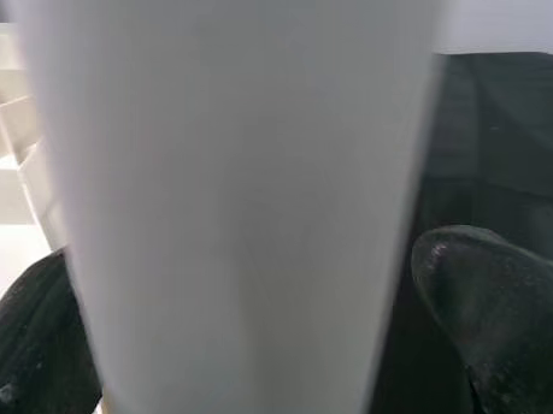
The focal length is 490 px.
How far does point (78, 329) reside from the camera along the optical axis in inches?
2.63

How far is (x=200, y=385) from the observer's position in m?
0.06

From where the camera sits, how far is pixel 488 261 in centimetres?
8.0

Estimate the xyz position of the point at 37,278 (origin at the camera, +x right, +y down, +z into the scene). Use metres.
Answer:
(-0.035, 0.010, 0.068)

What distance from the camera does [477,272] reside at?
8.2cm

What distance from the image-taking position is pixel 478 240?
84mm

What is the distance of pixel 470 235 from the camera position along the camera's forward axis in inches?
3.43

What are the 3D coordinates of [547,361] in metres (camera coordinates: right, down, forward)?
(0.036, 0.020, 0.067)

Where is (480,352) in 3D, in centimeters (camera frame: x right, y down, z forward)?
(3.2, 2.3, 7.9)

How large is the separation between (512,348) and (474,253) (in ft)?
0.06

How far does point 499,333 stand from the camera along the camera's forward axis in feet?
0.25

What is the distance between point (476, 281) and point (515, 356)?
14 millimetres

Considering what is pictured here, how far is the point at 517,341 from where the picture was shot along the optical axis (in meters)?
0.07

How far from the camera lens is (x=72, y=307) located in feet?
0.22
